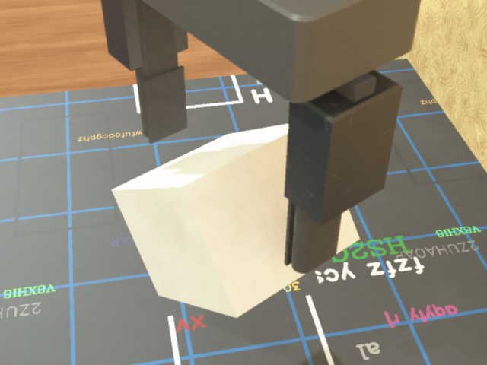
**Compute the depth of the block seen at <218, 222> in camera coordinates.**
About 26.6 centimetres.

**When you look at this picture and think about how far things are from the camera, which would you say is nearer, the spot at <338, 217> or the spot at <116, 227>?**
The spot at <338, 217>.

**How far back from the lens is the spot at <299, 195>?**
About 23.2 centimetres.

